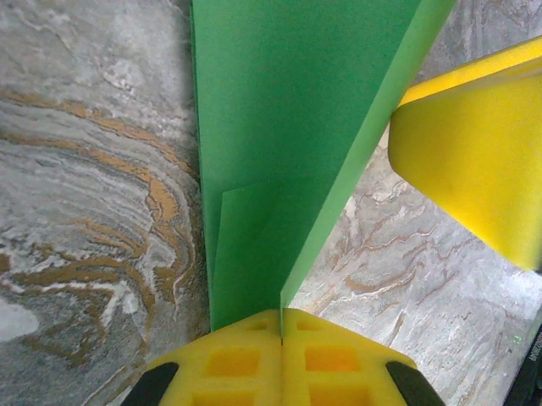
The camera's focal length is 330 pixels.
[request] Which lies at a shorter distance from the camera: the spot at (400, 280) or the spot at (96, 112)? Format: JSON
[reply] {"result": "spot at (96, 112)"}
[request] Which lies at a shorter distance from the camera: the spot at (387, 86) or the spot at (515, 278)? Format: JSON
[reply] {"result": "spot at (387, 86)"}
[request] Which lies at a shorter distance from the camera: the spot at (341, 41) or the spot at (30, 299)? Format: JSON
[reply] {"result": "spot at (30, 299)"}
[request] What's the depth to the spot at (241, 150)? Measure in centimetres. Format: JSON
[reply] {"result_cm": 8}
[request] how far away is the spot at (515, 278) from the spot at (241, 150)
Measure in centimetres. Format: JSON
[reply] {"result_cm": 29}
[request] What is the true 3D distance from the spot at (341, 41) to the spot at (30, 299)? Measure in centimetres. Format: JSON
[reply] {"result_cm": 9}
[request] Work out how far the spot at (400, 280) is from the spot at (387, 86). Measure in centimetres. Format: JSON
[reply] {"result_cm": 9}
